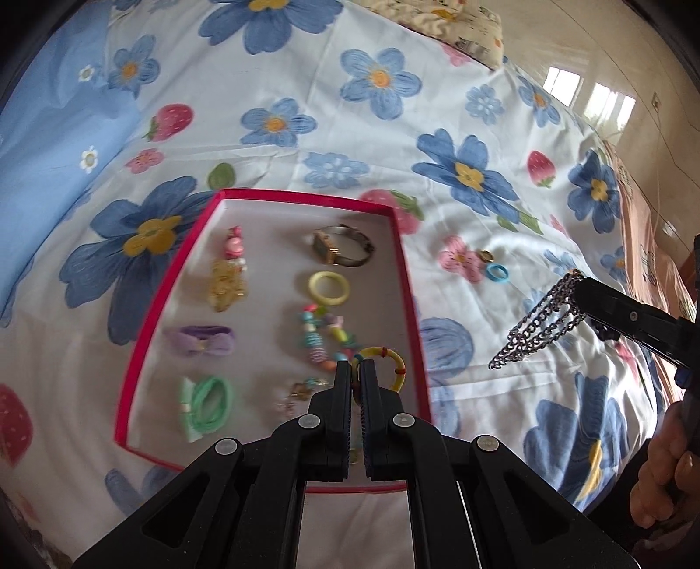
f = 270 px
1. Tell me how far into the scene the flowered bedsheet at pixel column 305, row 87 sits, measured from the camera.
399 mm
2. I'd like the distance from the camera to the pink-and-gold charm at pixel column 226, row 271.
211 mm
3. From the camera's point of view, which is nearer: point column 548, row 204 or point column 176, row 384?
Point column 176, row 384
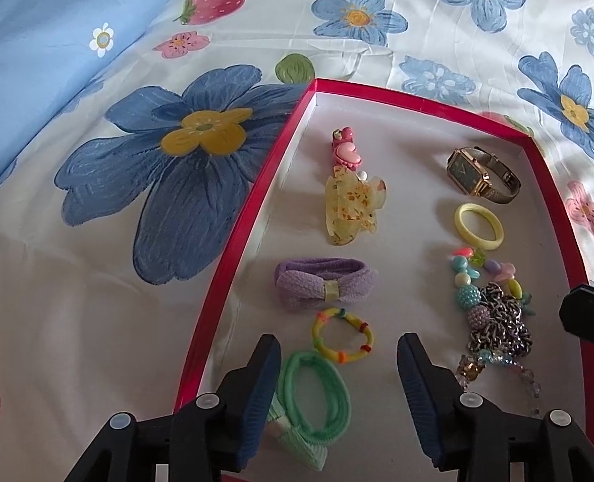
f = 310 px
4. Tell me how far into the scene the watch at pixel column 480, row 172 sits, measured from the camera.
191 mm
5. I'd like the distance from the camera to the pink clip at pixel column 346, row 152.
210 mm
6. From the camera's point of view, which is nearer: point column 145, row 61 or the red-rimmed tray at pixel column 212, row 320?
The red-rimmed tray at pixel column 212, row 320
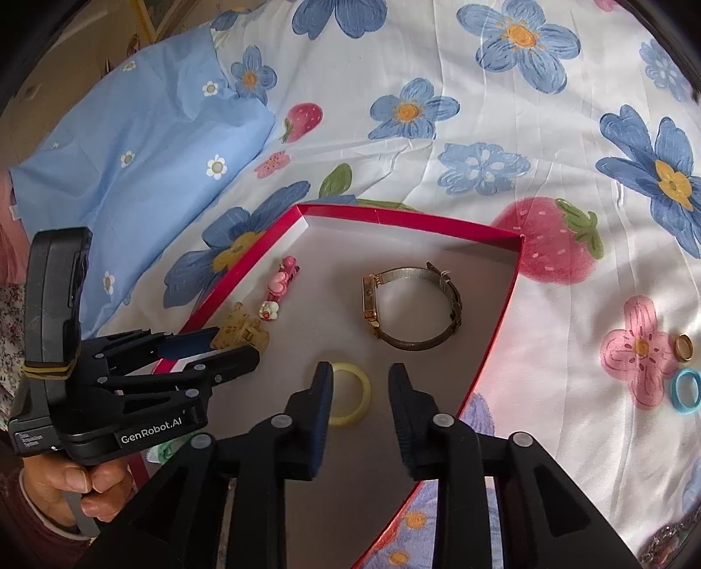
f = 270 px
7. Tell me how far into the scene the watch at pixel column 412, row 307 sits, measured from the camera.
167 mm
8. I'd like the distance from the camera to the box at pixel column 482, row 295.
149 mm
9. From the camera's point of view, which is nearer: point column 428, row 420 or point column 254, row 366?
Point column 428, row 420
